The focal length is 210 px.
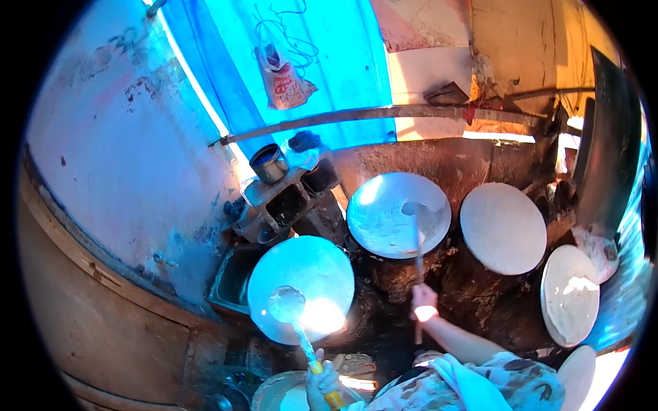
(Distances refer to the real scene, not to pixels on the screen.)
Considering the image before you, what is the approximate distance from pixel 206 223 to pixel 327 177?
701mm

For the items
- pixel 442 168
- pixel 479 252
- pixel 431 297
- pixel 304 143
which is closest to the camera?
pixel 431 297

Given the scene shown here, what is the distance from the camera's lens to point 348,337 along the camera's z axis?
28.48 inches

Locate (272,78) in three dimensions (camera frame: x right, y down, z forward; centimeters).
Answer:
(-22.1, -45.3, 57.8)

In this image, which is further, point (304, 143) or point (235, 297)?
point (235, 297)

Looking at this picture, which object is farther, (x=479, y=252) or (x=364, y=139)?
(x=364, y=139)

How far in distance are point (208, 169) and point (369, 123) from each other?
87.3 centimetres

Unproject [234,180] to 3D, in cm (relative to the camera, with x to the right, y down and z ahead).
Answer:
(-64.8, -20.2, 119.9)

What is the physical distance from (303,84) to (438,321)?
2.926 feet

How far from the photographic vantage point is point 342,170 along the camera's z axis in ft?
3.669

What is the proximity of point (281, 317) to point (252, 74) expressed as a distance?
94.2cm

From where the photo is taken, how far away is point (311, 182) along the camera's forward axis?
0.901 meters

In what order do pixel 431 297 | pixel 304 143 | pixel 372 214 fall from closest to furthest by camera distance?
pixel 431 297
pixel 372 214
pixel 304 143

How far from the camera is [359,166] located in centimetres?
107.4

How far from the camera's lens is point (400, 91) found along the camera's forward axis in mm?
687

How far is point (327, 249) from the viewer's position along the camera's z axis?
27.28 inches

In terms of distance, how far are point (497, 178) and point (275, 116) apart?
1162mm

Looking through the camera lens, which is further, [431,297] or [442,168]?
[442,168]

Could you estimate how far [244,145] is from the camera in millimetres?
1122

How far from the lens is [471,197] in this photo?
63.4 cm

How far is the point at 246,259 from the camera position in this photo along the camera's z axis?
1.239 m

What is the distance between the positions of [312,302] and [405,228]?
1.224 feet

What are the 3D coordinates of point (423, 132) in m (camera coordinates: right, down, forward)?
(0.380, -0.354, 0.824)
